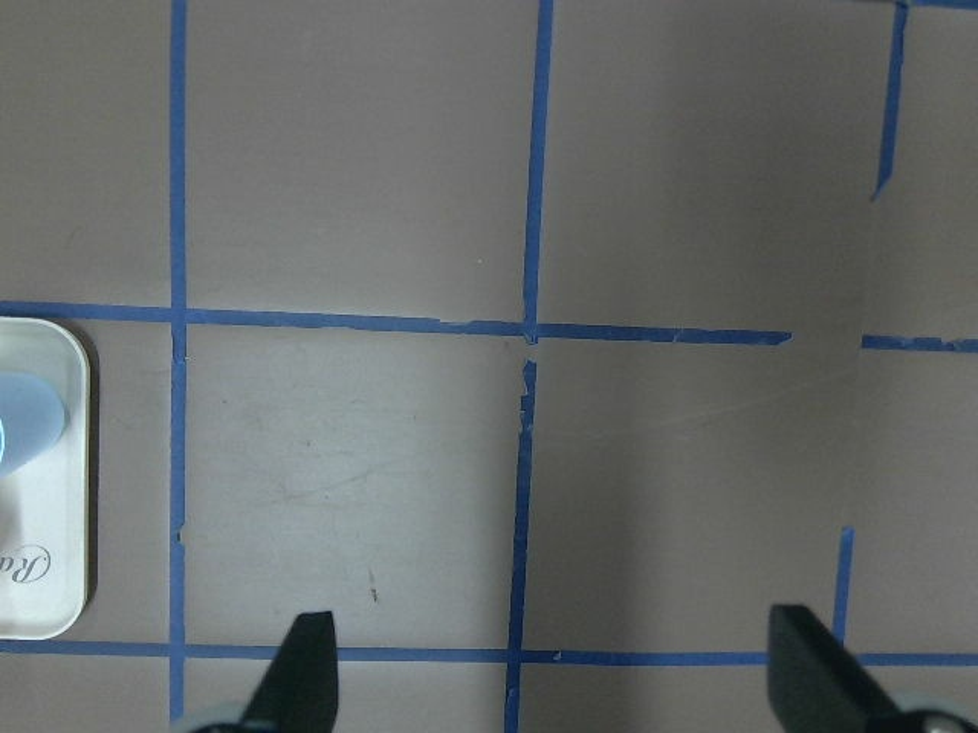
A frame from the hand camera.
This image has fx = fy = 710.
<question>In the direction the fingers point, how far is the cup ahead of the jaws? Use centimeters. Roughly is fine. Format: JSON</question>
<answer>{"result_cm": 30}</answer>
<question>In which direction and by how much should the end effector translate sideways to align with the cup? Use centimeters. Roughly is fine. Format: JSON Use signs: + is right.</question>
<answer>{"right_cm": -31}</answer>
